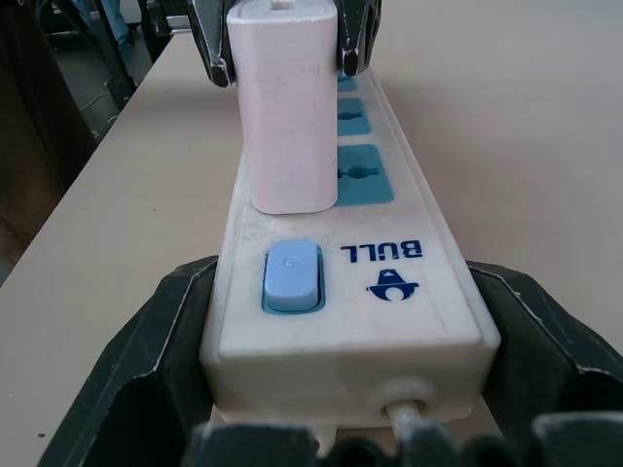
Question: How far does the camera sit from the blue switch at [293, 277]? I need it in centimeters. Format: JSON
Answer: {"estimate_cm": 7.6}

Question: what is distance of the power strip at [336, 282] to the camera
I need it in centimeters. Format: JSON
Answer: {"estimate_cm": 7.9}

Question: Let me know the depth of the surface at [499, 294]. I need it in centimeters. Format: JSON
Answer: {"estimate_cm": 7.3}

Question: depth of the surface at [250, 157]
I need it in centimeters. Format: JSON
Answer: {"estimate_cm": 9.0}

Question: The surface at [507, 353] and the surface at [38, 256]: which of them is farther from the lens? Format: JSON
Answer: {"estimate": "surface at [38, 256]"}

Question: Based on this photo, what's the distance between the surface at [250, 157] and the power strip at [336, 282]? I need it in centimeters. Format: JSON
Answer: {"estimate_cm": 3.5}

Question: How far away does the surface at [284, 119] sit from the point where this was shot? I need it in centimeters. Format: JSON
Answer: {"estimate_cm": 8.2}

